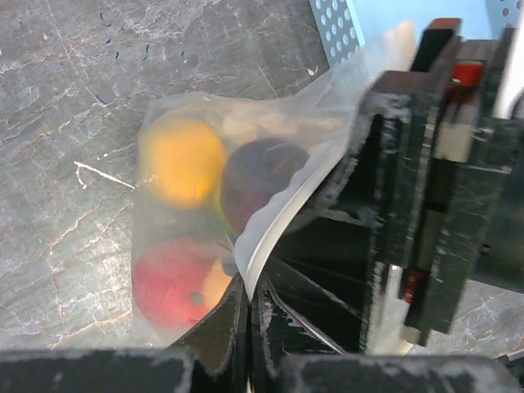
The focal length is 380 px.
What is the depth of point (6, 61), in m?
0.320
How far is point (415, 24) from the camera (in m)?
0.385
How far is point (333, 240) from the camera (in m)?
0.138
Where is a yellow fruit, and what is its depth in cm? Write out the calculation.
Pixel: (183, 156)
Edges: (182, 119), (182, 207)
Span in the image = 207 - 119 = 88 px
Actual span ≈ 8.2 cm
Depth = focal length · actual span / span in the image = 380 · 8.2 / 88 = 35.4 cm
